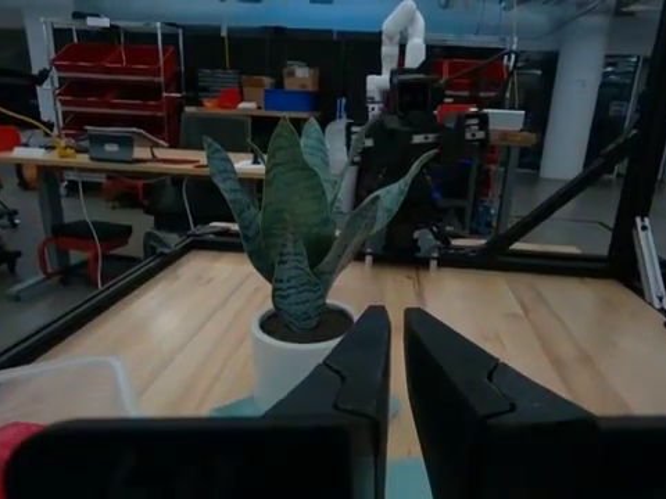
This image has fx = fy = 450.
greater camera distance (the spot at pixel [658, 291], the spot at pixel [375, 398]) = the spot at pixel [658, 291]
range the spot at pixel [14, 128] to the spot at pixel [558, 130] = 5.04 m
camera range to the spot at pixel [9, 223] = 3.60 m
the spot at pixel [97, 361] depth (from camera) = 0.31 m
the spot at pixel [558, 130] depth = 4.97 m
measured depth of the spot at pixel [591, 85] = 4.82 m
